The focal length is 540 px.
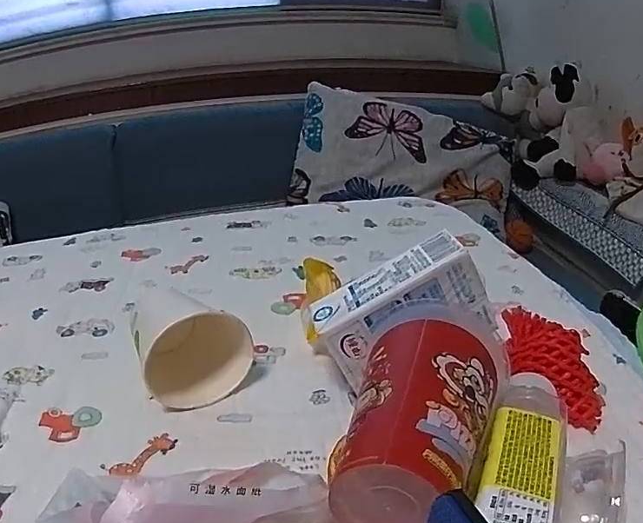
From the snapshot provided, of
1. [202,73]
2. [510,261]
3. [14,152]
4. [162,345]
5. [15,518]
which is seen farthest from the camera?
[202,73]

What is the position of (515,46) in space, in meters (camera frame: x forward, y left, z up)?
(1.672, -0.697, 0.751)

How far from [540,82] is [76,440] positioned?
1.584 m

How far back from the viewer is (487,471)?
0.225 m

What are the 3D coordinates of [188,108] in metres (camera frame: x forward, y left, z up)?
(1.392, 0.345, 0.426)

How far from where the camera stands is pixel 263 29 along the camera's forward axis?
1.953 m

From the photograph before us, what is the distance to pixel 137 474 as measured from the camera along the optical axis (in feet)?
0.921

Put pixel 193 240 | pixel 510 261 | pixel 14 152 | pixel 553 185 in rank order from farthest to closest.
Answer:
pixel 553 185, pixel 14 152, pixel 193 240, pixel 510 261

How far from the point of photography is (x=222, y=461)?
0.295 m

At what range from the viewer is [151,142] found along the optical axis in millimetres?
1325

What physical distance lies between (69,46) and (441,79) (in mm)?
1362

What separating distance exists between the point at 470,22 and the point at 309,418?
1.782 meters

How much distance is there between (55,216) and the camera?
4.267ft

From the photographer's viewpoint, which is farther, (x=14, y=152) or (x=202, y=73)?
(x=202, y=73)

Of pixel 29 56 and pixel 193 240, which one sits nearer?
pixel 193 240

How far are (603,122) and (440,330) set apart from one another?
1.337 meters

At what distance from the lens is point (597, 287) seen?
3.860ft

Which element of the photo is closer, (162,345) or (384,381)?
(384,381)

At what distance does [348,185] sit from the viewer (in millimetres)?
1322

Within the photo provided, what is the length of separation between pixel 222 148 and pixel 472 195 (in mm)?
656

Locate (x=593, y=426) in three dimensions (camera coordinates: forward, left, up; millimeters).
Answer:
(321, -192, -101)

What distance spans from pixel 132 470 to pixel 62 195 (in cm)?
119.9

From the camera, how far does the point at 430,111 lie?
1488 mm
